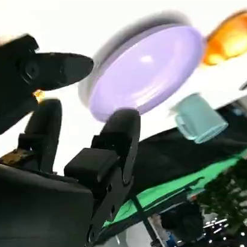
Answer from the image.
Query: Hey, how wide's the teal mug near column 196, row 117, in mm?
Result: The real width of the teal mug near column 196, row 117 is roughly 118 millimetres.
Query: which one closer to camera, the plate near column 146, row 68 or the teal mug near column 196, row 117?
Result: Comparing the plate near column 146, row 68 with the teal mug near column 196, row 117, the nearer to the camera is the plate.
